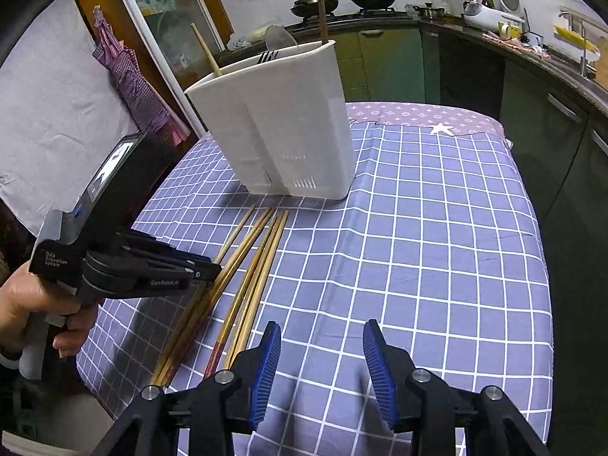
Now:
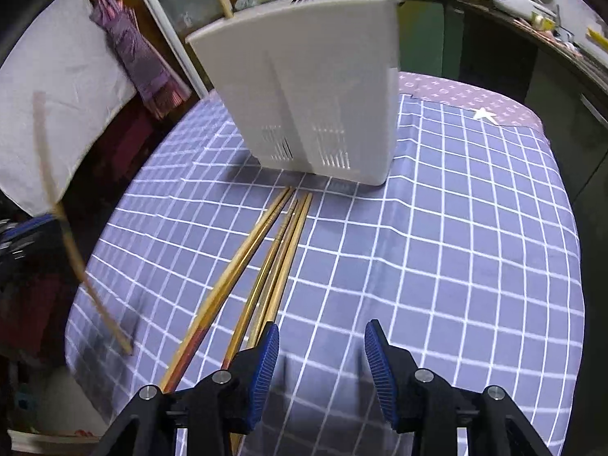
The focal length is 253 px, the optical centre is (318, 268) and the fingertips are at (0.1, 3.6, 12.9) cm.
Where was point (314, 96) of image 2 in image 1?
[279, 132]
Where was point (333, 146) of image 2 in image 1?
[299, 170]
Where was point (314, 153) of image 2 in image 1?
[287, 177]
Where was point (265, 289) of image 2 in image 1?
[250, 285]
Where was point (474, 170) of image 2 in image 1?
[428, 176]
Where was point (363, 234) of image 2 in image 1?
[328, 237]
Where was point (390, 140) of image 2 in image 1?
[343, 160]
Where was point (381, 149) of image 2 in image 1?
[337, 167]
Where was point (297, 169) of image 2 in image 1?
[277, 193]
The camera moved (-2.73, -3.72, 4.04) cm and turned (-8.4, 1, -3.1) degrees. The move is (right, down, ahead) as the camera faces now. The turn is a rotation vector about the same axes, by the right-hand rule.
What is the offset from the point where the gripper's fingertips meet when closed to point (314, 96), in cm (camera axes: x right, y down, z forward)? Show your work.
Same point in image 1: (279, 132)
Lens distortion: too large to triangulate
Estimated depth: about 13.8 cm
Right of the camera: about -0.3 cm
Down from the camera: about -11.2 cm
From the fingertips = (right, down, depth) - fingertips = (-0.3, -11.2, 13.8) - (0.1, 3.6, 12.9) = (-0.4, -14.8, 0.9) cm
Between the fingers? no
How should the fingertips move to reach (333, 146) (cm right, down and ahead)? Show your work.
Same point in image 1: (299, 170)
Lens distortion: small
Without the rotation = (299, 170) rotated by (8.4, -1, 3.1) degrees = (300, 123)
Disparity in x = 300 - 333 = -33 px
Pixels from centre = 300 - 318 = -18 px
Depth = (focal length * move right - pixels from centre * move ahead) / disparity = (253 * (-2.73) - (-18) * 4.04) / (-33) = (-690.69 - (-72.72)) / (-33) = -617.97 / (-33) = 18.7 cm
Right of the camera: about 1.2 cm
Down from the camera: about -9.8 cm
From the fingertips = (right, down, depth) - fingertips = (1.2, -9.8, 18.7) - (0.1, 3.6, 12.9) = (1.1, -13.4, 5.8) cm
Between the fingers? no
